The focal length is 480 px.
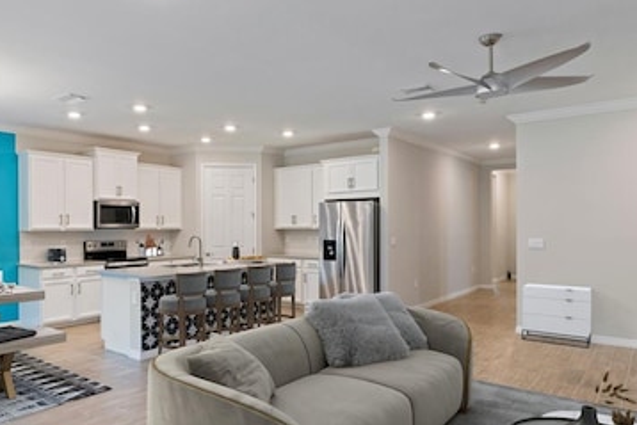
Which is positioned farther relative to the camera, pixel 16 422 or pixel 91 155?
pixel 91 155

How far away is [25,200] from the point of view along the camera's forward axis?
6.28 metres

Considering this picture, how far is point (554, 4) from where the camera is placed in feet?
11.3

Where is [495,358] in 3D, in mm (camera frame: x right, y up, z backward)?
(1825, -1576, -5431)

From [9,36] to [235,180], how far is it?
5.39m

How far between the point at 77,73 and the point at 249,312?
3.24 m

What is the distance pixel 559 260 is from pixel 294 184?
14.0 feet

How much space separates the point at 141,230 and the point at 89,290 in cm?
163

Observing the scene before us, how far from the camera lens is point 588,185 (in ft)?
21.0

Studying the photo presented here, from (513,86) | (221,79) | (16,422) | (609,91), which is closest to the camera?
(16,422)

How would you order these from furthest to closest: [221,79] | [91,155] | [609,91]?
[91,155] > [609,91] > [221,79]

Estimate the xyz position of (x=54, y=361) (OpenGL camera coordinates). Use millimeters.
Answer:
(-2758, -1556, -4555)

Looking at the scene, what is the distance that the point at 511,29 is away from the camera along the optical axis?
3.81 m

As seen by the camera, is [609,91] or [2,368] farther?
[609,91]

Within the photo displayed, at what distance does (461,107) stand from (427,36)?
8.33 ft

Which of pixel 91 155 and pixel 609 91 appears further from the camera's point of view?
pixel 91 155

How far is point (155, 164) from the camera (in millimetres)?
8400

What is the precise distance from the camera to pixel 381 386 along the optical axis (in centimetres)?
289

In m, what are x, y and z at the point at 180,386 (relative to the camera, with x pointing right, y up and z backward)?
(-0.63, -0.79, -2.07)

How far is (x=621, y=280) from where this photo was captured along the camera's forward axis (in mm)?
6204

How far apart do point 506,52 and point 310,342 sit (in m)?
2.85

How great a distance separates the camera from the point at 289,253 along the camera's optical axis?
30.2ft

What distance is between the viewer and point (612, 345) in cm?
617
